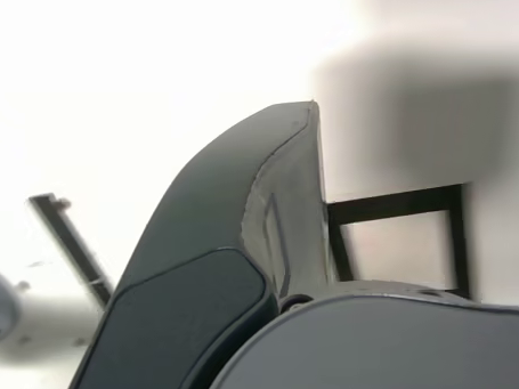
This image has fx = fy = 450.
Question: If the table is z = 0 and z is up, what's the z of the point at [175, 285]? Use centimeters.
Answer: 18.2

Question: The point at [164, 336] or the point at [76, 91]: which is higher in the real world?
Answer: point at [164, 336]

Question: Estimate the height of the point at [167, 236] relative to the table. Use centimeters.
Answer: 17.2

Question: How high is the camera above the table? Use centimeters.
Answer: 23.1

